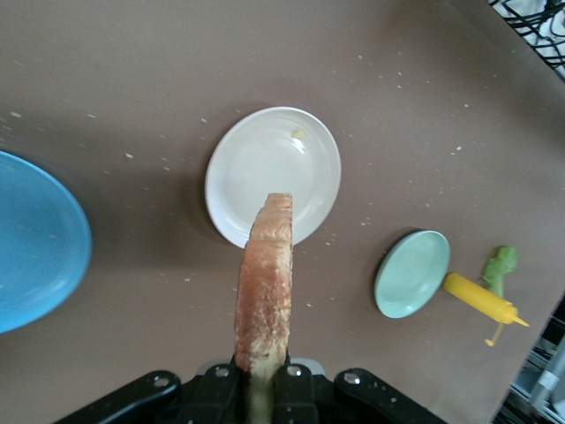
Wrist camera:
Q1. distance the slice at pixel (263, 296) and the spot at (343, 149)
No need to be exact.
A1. Approximately 0.43 m

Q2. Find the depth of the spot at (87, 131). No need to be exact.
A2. Approximately 0.35 m

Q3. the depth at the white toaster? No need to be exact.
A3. Not in frame

